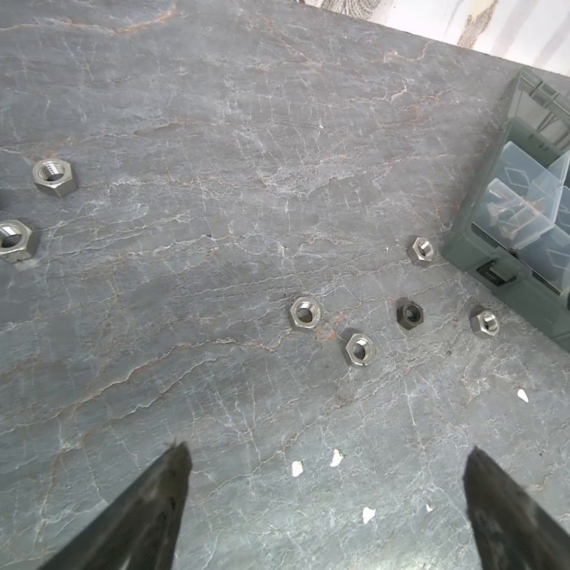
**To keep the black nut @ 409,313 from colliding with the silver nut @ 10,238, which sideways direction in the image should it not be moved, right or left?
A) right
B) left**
B) left

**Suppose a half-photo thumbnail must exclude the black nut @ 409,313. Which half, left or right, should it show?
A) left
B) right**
A) left

